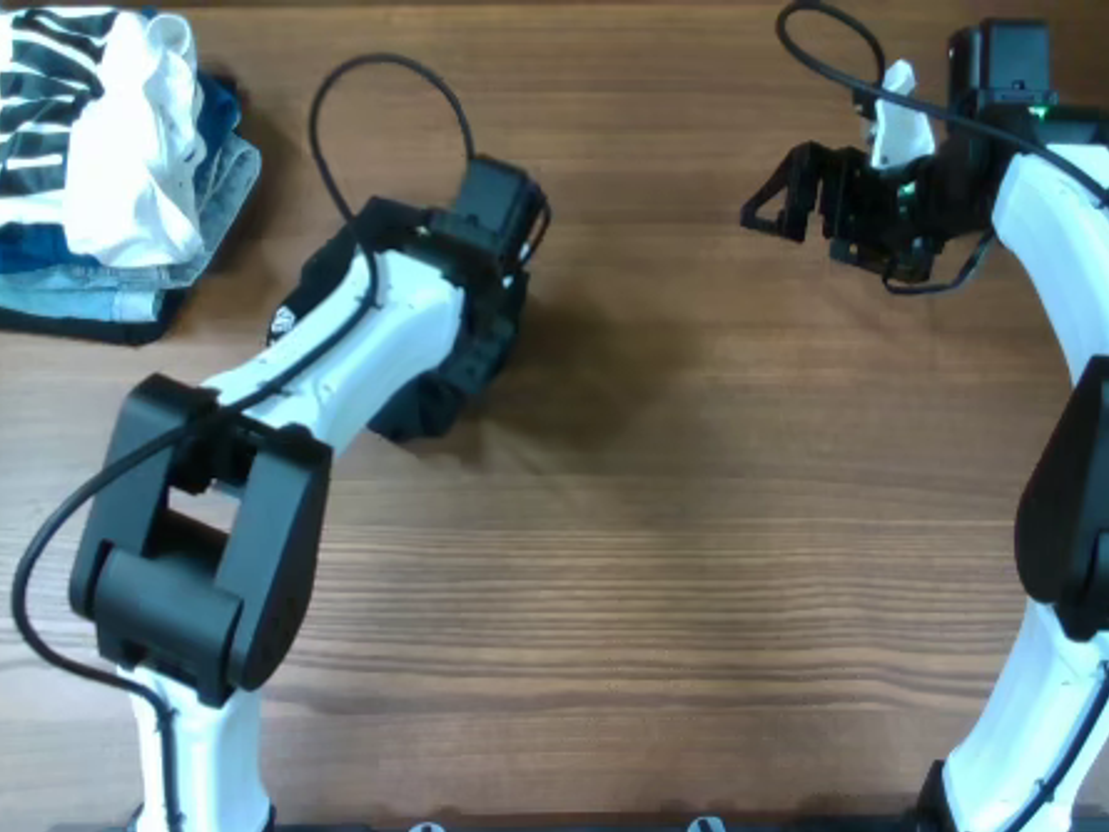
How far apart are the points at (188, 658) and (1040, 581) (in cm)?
40.0
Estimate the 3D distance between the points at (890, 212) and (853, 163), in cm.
4.5
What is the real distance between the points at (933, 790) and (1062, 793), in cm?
9.5
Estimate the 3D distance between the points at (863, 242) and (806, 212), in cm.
4.5
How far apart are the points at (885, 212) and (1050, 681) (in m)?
0.350
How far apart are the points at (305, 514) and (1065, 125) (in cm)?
47.8
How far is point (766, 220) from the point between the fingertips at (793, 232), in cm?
6.7
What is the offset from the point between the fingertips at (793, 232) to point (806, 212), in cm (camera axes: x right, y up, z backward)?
-1.2, -0.3, 9.2
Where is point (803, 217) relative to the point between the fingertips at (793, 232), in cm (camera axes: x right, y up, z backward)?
-1.4, -0.7, 9.3
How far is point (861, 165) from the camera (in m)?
0.800
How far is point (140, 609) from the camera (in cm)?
50.2
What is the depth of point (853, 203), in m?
0.796
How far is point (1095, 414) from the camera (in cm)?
49.6
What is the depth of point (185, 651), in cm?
50.4
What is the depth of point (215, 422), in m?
0.509
